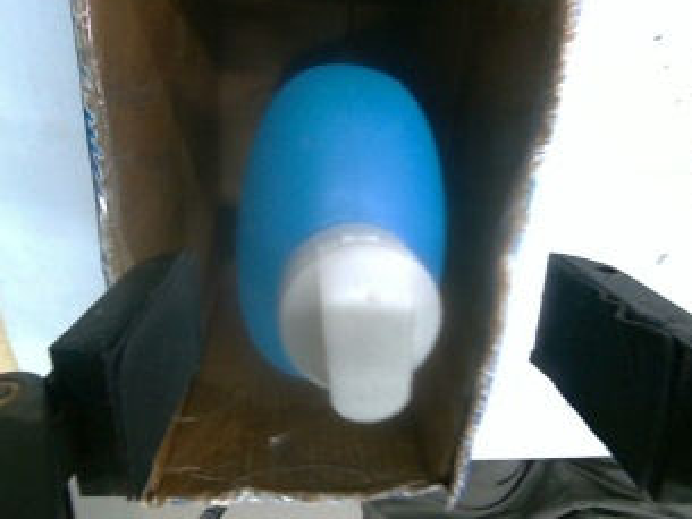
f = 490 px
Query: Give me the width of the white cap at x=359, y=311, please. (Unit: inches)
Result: ~1.2 in
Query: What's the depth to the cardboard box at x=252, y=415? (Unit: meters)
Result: ~0.185 m
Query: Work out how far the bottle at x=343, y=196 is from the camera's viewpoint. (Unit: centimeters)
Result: ~10.7 cm
